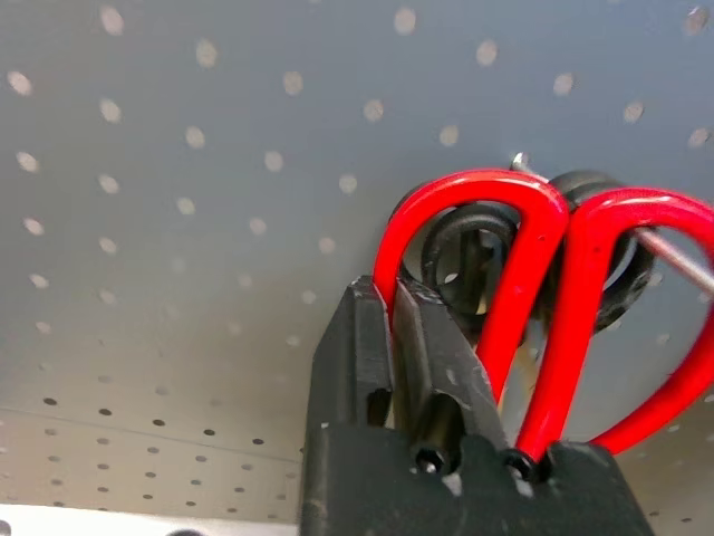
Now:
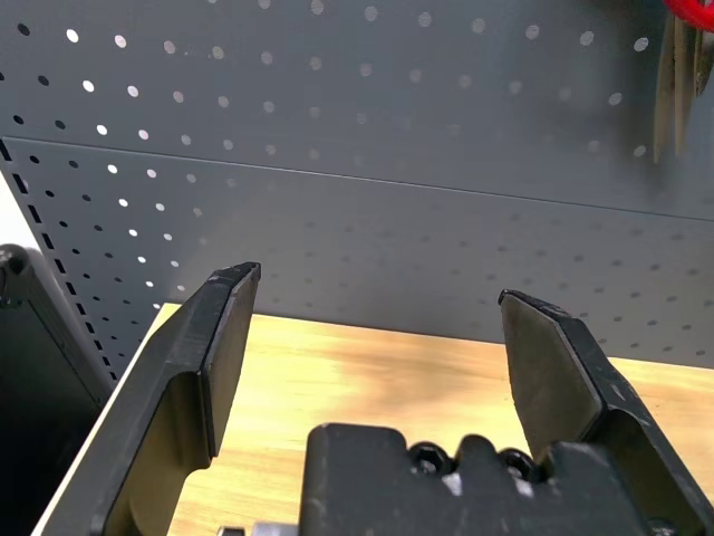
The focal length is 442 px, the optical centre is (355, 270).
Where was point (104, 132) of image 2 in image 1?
out of view
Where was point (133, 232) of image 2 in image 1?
out of view
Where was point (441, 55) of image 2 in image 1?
[265, 371]
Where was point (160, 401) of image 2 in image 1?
on the gripper
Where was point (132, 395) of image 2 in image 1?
on the gripper
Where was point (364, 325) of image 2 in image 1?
out of view
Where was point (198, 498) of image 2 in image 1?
out of view
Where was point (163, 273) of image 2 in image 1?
out of view
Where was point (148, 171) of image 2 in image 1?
out of view
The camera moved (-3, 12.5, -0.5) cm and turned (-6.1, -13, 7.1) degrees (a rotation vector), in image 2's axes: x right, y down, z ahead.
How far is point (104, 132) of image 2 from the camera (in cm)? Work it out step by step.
Match in image 1: out of view, so can't triangulate
Depth by eye ≈ 24.5 cm
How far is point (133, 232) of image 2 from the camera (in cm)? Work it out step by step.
Match in image 1: out of view, so can't triangulate
Depth by eye ≈ 29.3 cm
